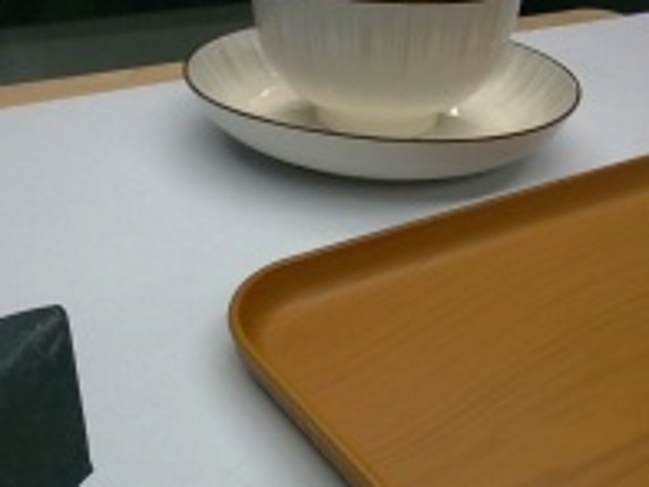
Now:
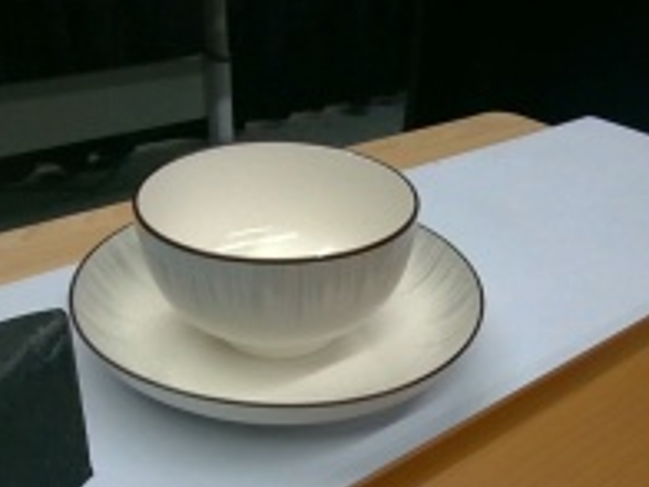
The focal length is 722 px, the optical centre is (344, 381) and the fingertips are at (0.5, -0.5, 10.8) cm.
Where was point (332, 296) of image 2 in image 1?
[438, 45]
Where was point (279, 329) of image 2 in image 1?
[387, 84]
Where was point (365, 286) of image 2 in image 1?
[469, 43]
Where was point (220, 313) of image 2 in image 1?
[329, 66]
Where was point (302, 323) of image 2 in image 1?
[409, 75]
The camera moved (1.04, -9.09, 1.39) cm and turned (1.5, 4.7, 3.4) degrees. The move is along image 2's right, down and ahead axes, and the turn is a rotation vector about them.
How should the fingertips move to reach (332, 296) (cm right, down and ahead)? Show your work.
In image 1: (438, 45)
Lens distortion: small
Corrected for the turn = (438, 45) rotated by (-1.5, -4.7, -3.4) degrees = (358, 67)
Parallax in y = 67 - 296 = -229 px
Pixels from centre = 67 - 381 = -314 px
Depth = (focal length * move down - pixels from centre * move ahead) / parallax = (722 * (-9.09) - (-314) * 1.39) / (-229) = (-6562.98 - (-436.46)) / (-229) = -6126.52 / (-229) = 26.8 cm
Right of the camera = (x - centre x) * depth / focal length = (332 - 344) * 26.8 / 722 = -0.4 cm
Down from the camera = (y - centre y) * depth / focal length = (296 - 381) * 26.8 / 722 = -3.2 cm
From the fingertips = (right, down, depth) - fingertips = (-0.4, -3.2, 26.8) - (0.5, -0.5, 10.8) = (-0.9, -2.7, 16.0) cm
Between the fingers? no
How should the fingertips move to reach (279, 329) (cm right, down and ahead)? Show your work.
In image 1: (387, 84)
Lens distortion: small
Corrected for the turn = (387, 84) rotated by (-1.5, -4.7, -3.4) degrees = (311, 106)
Parallax in y = 106 - 329 = -223 px
Pixels from centre = 106 - 381 = -275 px
Depth = (focal length * move down - pixels from centre * move ahead) / parallax = (722 * (-9.09) - (-275) * 1.39) / (-223) = (-6562.98 - (-382.25)) / (-223) = -6180.73 / (-223) = 27.7 cm
Right of the camera = (x - centre x) * depth / focal length = (279 - 344) * 27.7 / 722 = -2.5 cm
Down from the camera = (y - centre y) * depth / focal length = (329 - 381) * 27.7 / 722 = -2.0 cm
From the fingertips = (right, down, depth) - fingertips = (-2.5, -2.0, 27.7) - (0.5, -0.5, 10.8) = (-3.0, -1.5, 16.9) cm
Between the fingers? no
